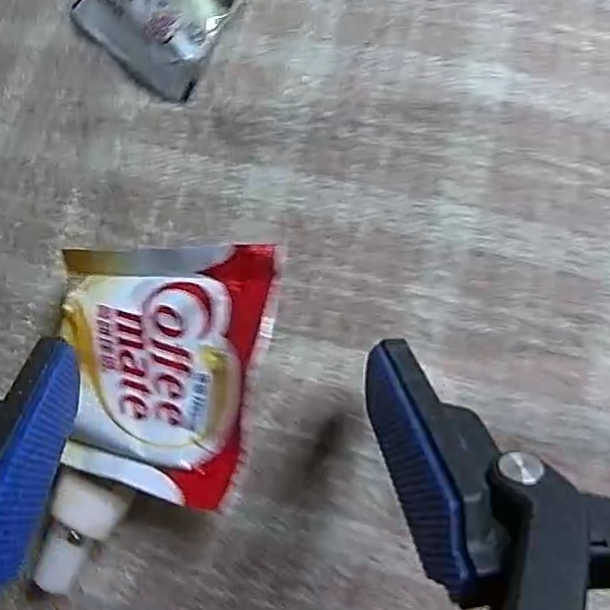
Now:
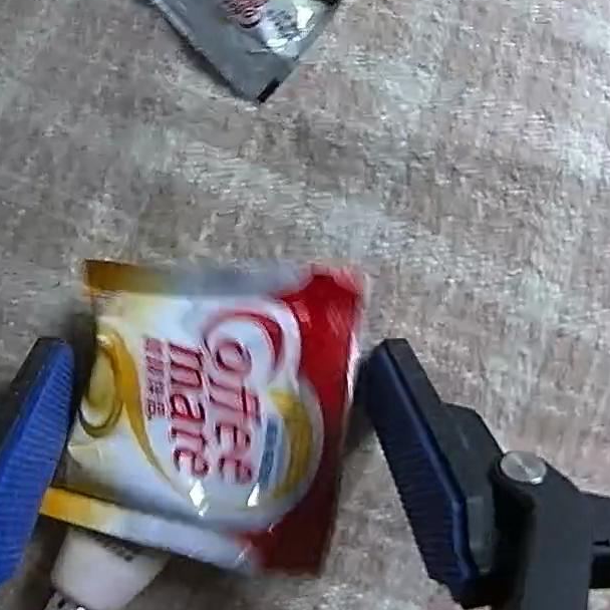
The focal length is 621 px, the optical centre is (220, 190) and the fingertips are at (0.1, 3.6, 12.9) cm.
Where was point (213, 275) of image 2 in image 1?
[159, 255]
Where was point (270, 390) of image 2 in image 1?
[200, 346]
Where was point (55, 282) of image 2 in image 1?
[46, 273]
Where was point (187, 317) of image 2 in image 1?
[136, 290]
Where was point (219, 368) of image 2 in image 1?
[157, 330]
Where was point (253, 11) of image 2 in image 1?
[167, 29]
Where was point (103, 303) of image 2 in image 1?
[76, 283]
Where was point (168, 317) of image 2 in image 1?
[122, 291]
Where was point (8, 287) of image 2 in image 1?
[13, 283]
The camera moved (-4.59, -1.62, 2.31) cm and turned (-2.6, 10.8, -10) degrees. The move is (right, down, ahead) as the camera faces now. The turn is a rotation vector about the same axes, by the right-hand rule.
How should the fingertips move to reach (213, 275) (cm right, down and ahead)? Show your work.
Same point in image 1: (159, 255)
Lens distortion: small
Without the rotation = (159, 255) rotated by (2.6, -10.8, 10) degrees = (30, 206)
Shift in x = 30 − 213 = -183 px
Pixels from centre = 30 − 220 = -190 px
Depth = (focal length × move right − pixels from centre × move ahead) ÷ shift = (621 × (-4.59) − (-190) × 2.31) ÷ (-183) = (-2850.39 − (-438.9)) ÷ (-183) = -2411.49 ÷ (-183) = 13.2 cm
Right of the camera = (x − centre x) × depth ÷ focal length = (213 − 220) × 13.2 ÷ 621 = -0.1 cm
Down from the camera = (y − centre y) × depth ÷ focal length = (275 − 190) × 13.2 ÷ 621 = 1.8 cm
From the fingertips = (right, down, depth) − fingertips = (-0.1, 1.8, 13.2) − (0.1, 3.6, 12.9) = (-0.2, -1.8, 0.3) cm
Between the fingers? maybe
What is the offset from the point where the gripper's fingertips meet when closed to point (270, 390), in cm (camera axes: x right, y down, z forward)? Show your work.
Same point in image 1: (200, 346)
Lens distortion: small
Without the rotation = (200, 346) rotated by (2.6, -10.8, 10) degrees = (57, 304)
Shift in x = 57 − 270 = -213 px
Pixels from centre = 57 − 220 = -163 px
Depth = (focal length × move right − pixels from centre × move ahead) ÷ shift = (621 × (-4.59) − (-163) × 2.31) ÷ (-213) = (-2850.39 − (-376.53)) ÷ (-213) = -2473.86 ÷ (-213) = 11.6 cm
Right of the camera ≈ 1.0 cm
Down from the camera ≈ 3.9 cm
From the fingertips = (right, down, depth) − fingertips = (1.0, 3.9, 11.6) − (0.1, 3.6, 12.9) = (0.9, 0.3, -1.3) cm
Between the fingers? yes
